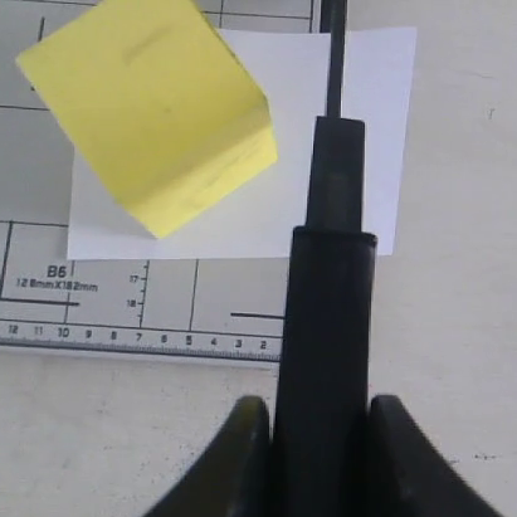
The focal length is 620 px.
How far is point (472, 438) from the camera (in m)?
0.276
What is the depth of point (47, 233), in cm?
25.5
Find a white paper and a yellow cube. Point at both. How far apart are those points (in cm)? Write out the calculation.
White paper: pixel (252, 223), depth ≈ 25.5 cm
Yellow cube: pixel (149, 93), depth ≈ 20.2 cm
Gap across the image ≈ 4.6 cm
Depth gap = 25.5 - 20.2 = 5.3 cm
Total distance = √(gap across the image² + depth gap²) = √(4.6² + 5.3²) = 7.0 cm
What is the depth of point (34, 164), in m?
0.260
